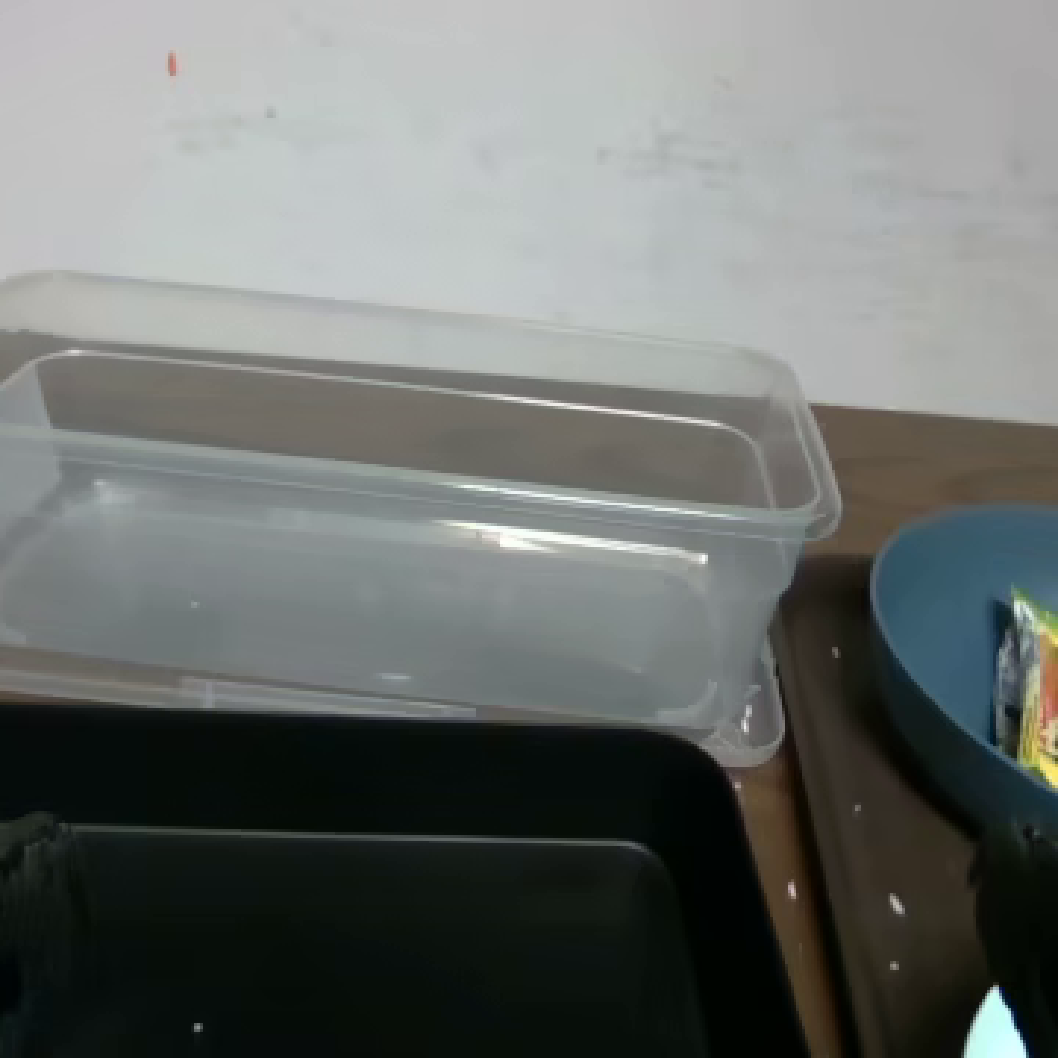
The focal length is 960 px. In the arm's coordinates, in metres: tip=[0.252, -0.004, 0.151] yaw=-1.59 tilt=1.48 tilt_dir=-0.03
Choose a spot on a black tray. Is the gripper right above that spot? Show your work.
Black tray: at (233, 880)
Where the gripper would land: below the picture
Error right in the picture ≈ -0.068 m
Error up in the picture ≈ 0.119 m
Picture right, in the arm's axes = (cos(yaw), sin(yaw)) = (cos(-1.59), sin(-1.59)) = (-0.019, -1.000)
Picture up, in the arm's axes = (-sin(yaw), cos(yaw)) = (1.000, -0.019)
Move = error right × picture right + error up × picture up = -0.068 × (-0.019, -1.000) + 0.119 × (1.000, -0.019) = (0.120, 0.066) m
Goal = tip + move = (0.252, -0.004) + (0.120, 0.066) = (0.372, 0.062) m
Length of the move = √(0.120² + 0.066²) = 0.137 m
Lined up (within 0.02 m)? 0.137 ≥ 0.02, so no
